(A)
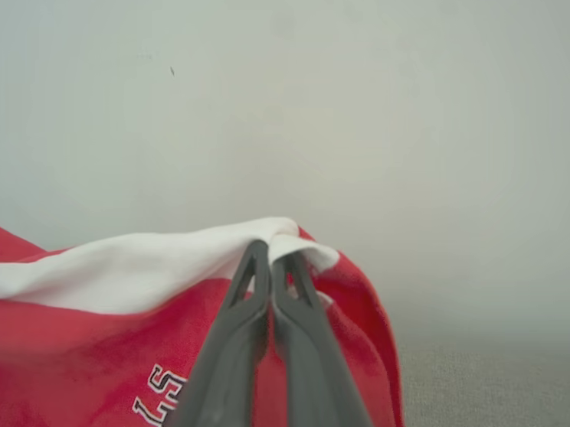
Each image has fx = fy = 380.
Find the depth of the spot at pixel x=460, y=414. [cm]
28.2 cm
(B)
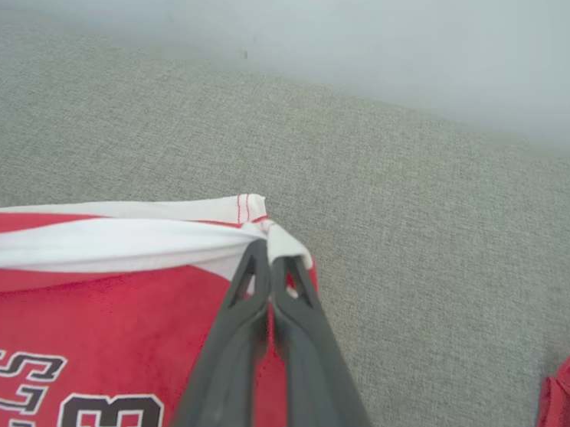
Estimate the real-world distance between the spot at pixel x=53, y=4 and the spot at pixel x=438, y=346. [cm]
55.4 cm
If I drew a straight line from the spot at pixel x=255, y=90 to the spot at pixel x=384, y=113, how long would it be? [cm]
9.6 cm
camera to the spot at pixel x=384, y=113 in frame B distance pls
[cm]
28.2 cm
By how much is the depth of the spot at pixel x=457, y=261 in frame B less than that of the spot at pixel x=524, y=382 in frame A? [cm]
10.0 cm
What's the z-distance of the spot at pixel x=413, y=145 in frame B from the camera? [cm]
26.1 cm
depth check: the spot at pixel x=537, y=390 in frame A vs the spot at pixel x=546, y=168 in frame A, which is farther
the spot at pixel x=546, y=168 in frame A
